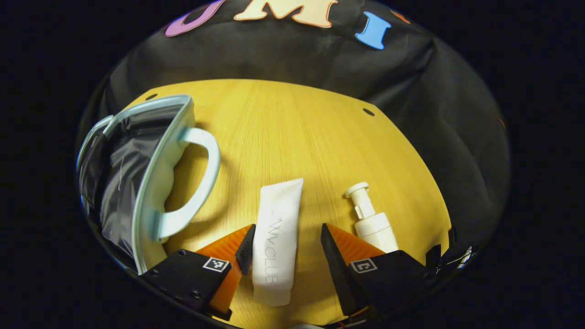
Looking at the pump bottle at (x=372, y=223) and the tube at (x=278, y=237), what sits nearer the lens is the tube.
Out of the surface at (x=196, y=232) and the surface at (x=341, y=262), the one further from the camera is the surface at (x=196, y=232).
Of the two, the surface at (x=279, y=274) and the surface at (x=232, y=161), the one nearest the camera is the surface at (x=279, y=274).
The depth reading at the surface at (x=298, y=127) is 11 inches.
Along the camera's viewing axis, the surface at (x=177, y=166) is 7 inches out.
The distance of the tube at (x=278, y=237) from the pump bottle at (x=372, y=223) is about 4 inches.
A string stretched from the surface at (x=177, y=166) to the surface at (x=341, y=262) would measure 9 inches.
